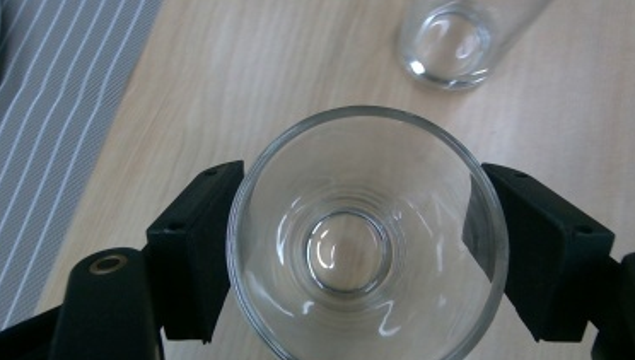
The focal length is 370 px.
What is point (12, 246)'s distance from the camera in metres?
0.209

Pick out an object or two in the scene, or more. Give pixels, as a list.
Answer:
- clear drinking glass [366, 244]

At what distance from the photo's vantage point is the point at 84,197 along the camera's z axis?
212 mm

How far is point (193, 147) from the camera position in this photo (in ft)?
0.697

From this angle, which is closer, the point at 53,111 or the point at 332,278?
the point at 332,278

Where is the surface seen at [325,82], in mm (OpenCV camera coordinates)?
(5, -56, 214)

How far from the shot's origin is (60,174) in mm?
215

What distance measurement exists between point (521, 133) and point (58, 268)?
26.3 cm

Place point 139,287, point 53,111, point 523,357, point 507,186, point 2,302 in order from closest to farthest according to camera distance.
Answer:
point 139,287, point 507,186, point 523,357, point 2,302, point 53,111

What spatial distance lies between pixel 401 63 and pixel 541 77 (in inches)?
3.10

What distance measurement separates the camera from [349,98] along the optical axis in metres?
0.211

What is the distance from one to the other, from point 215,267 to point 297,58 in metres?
0.163

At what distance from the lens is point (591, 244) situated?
69mm

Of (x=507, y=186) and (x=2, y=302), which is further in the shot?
(x=2, y=302)

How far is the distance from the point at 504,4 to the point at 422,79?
62mm

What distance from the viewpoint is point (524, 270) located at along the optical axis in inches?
3.25

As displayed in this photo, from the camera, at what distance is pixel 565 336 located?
3.02 inches

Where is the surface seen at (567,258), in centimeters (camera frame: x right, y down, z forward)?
(4.9, 1.5, 7.0)
